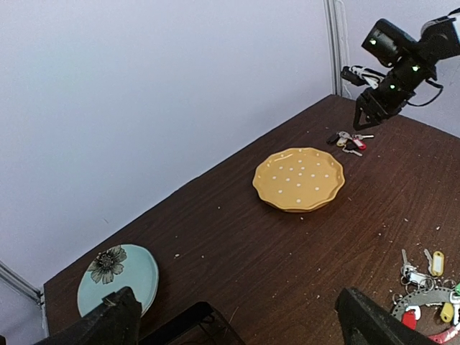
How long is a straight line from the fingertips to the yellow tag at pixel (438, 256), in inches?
Approx. 16.0 in
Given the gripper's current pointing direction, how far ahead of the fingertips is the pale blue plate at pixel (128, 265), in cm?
Approx. 26.1 cm
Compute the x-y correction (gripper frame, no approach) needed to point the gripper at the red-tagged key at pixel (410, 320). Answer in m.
Right 0.245 m, down 0.198 m
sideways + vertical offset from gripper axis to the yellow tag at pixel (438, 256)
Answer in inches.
Right 13.4 in, down 6.2 in
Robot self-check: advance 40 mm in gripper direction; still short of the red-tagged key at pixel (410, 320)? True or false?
True
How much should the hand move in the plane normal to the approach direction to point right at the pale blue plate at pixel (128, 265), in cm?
Left 22.9 cm, down 25.9 cm
